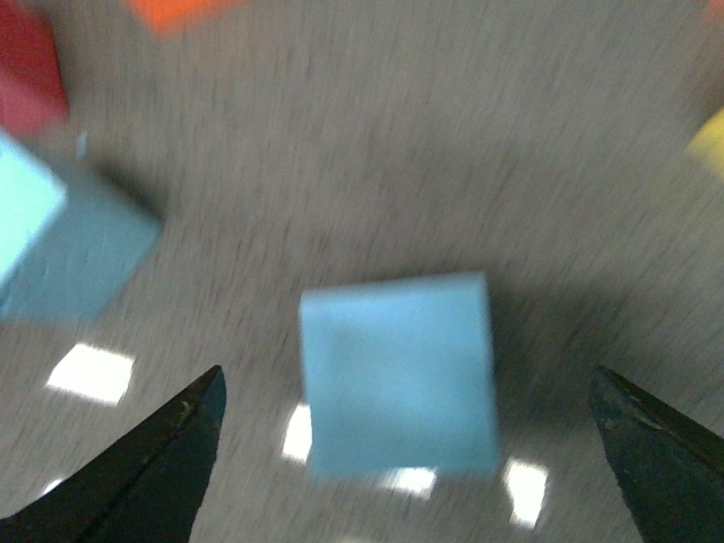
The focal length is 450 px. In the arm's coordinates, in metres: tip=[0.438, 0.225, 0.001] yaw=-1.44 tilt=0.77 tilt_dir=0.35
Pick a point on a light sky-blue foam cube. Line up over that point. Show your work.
Light sky-blue foam cube: at (398, 351)
Where the gripper would land: (410, 378)
Offset right in the picture ≈ -0.003 m
Offset up in the picture ≈ 0.008 m
Picture right, in the arm's axes = (cos(yaw), sin(yaw)) = (cos(-1.44), sin(-1.44)) = (0.130, -0.991)
Picture up, in the arm's axes = (-sin(yaw), cos(yaw)) = (0.991, 0.130)
Move = offset right · picture right + offset up · picture up = -0.003 · (0.130, -0.991) + 0.008 · (0.991, 0.130) = (0.008, 0.004) m
Goal = tip + move = (0.438, 0.225) + (0.008, 0.004) = (0.446, 0.229) m
Distance to move = √(0.008² + 0.004²) = 0.009 m
Lined up to begin with (within 0.02 m)? 0.009 < 0.02, so yes
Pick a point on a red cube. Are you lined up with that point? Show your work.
Red cube: at (34, 101)
Where the gripper would land: (410, 378)
Offset right in the picture ≈ -0.191 m
Offset up in the picture ≈ 0.133 m
Picture right, in the arm's axes = (cos(yaw), sin(yaw)) = (cos(-1.44), sin(-1.44)) = (0.130, -0.991)
Picture up, in the arm's axes = (-sin(yaw), cos(yaw)) = (0.991, 0.130)
Move = offset right · picture right + offset up · picture up = -0.191 · (0.130, -0.991) + 0.133 · (0.991, 0.130) = (0.107, 0.207) m
Goal = tip + move = (0.438, 0.225) + (0.107, 0.207) = (0.545, 0.432) m
Distance to move = √(0.107² + 0.207²) = 0.233 m
Lined up (within 0.02 m)? 0.233 ≥ 0.02, so no
